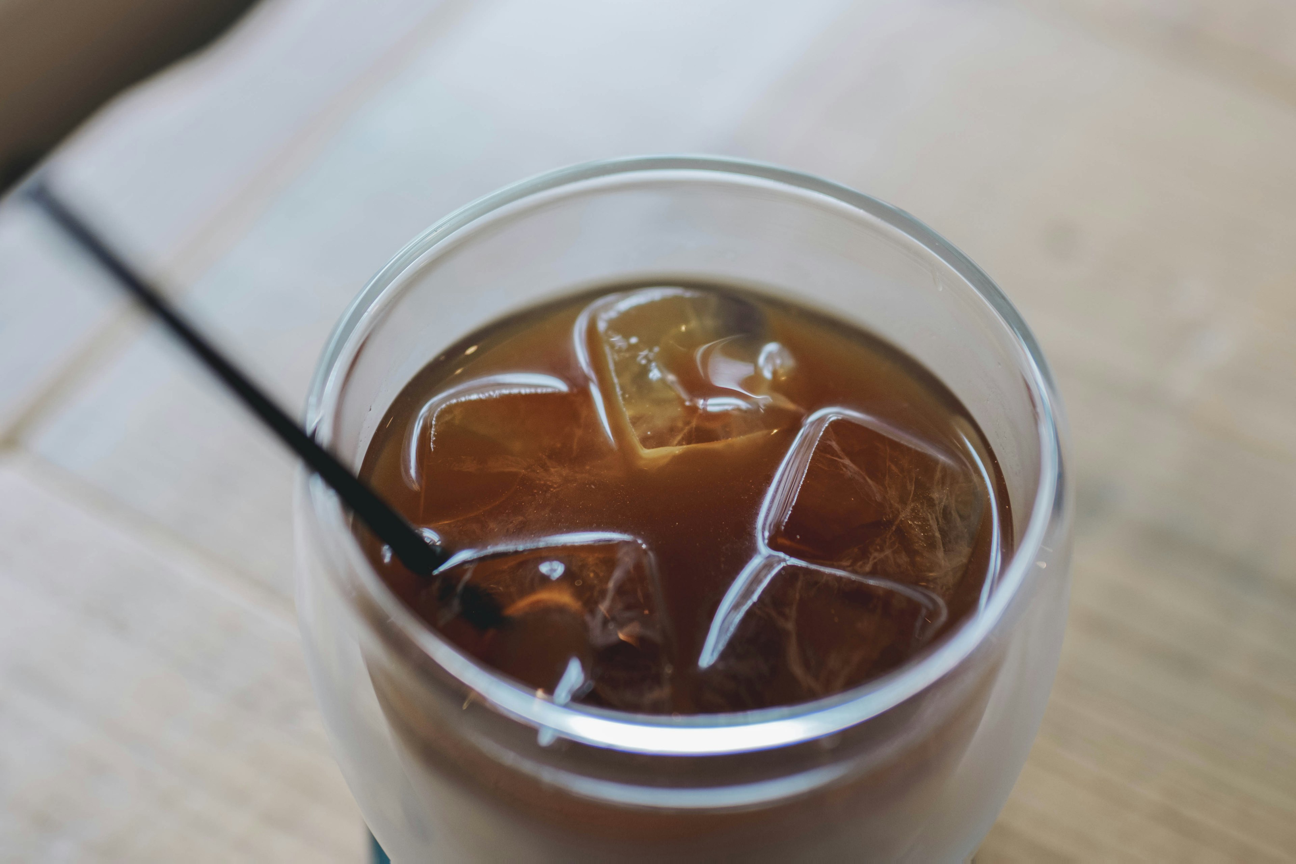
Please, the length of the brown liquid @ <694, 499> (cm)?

7.8 cm

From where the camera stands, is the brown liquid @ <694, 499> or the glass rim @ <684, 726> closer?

the glass rim

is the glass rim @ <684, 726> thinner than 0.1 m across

yes

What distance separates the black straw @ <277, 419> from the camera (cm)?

18.3 cm

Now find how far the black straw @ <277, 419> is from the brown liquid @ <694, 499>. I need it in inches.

2.0 in

